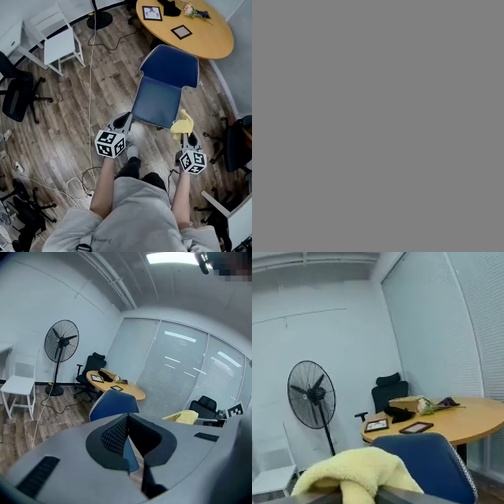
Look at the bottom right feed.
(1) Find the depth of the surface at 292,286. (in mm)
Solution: It's roughly 1917 mm from the lens.
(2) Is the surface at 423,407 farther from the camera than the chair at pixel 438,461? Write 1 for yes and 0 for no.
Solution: 1
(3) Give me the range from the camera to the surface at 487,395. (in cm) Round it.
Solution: I'd say 115 cm.
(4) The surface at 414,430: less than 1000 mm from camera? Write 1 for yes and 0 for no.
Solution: 1
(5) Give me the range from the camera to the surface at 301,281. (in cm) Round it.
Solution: 198 cm.
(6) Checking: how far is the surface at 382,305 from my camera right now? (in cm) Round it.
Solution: Roughly 224 cm.
